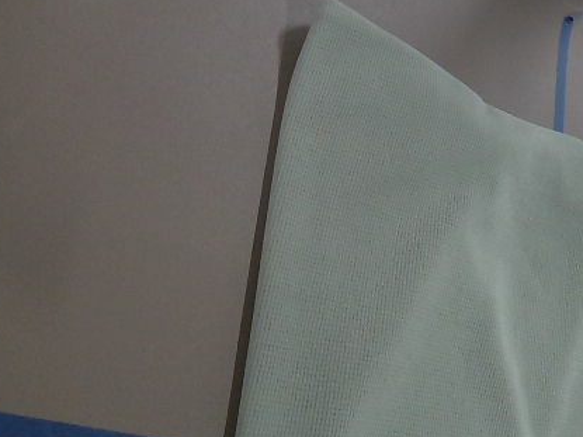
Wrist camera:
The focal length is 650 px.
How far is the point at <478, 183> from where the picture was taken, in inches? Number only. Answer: 15.5
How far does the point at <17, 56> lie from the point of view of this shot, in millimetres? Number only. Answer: 279
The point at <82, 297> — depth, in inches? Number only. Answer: 10.5
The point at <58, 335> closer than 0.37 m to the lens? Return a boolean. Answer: True
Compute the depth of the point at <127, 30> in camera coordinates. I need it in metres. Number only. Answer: 0.306
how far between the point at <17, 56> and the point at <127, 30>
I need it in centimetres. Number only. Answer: 5.1
